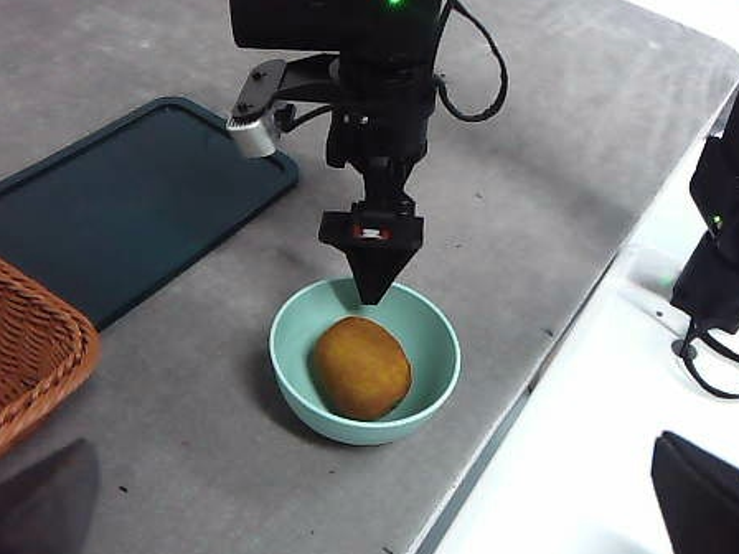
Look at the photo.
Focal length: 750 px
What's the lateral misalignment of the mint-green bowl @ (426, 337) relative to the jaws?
right: 3.1 centimeters
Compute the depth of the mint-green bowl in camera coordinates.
49.8 centimeters
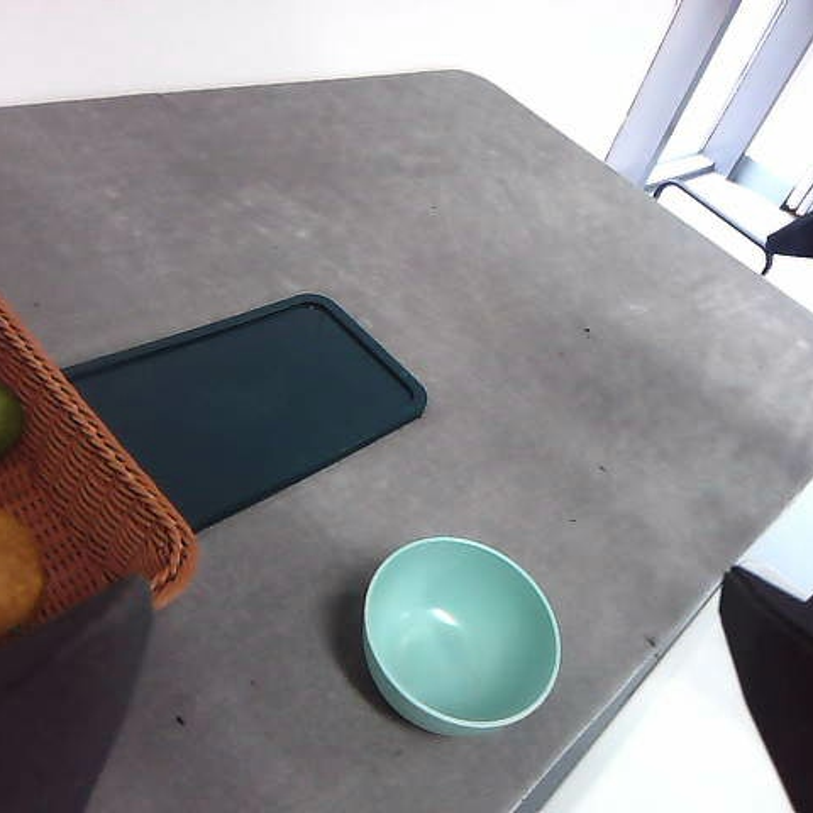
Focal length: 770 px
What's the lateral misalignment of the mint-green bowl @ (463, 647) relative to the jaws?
right: 1.4 centimeters
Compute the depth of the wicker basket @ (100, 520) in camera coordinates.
44.7 centimeters
